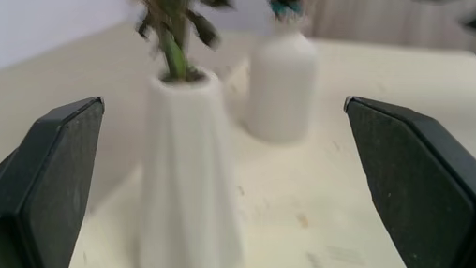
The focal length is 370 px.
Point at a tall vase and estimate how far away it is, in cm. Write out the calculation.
Pixel: (189, 239)
Endpoints: (142, 180), (233, 180)
Apparent span = 233 - 142 = 91 px
Actual span ≈ 5.9 cm
Depth = focal length * actual span / apparent span = 370 * 5.9 / 91 = 24.0 cm
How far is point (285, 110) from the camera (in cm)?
41.2
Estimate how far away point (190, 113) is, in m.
0.211
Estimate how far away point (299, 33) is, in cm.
40.1
